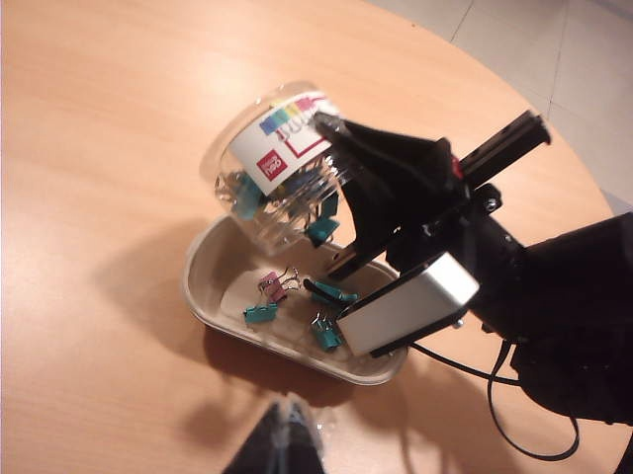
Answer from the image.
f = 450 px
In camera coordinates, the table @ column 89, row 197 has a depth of 41.1cm.
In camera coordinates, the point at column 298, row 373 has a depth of 37.1cm.
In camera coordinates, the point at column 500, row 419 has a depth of 40.0cm.
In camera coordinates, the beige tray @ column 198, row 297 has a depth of 34.8cm.
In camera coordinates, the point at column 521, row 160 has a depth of 63.3cm.
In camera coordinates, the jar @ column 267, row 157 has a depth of 25.3cm.
